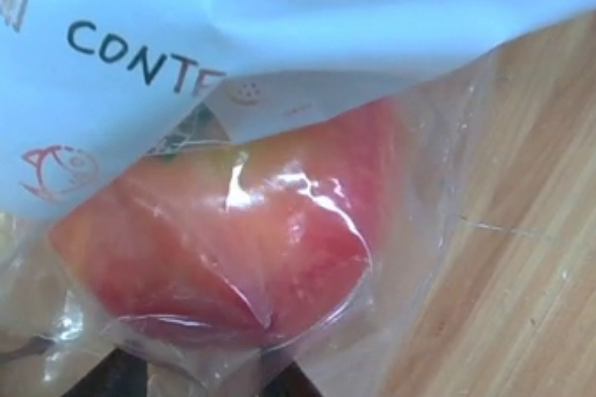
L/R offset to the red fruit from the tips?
right: 0.8 centimetres
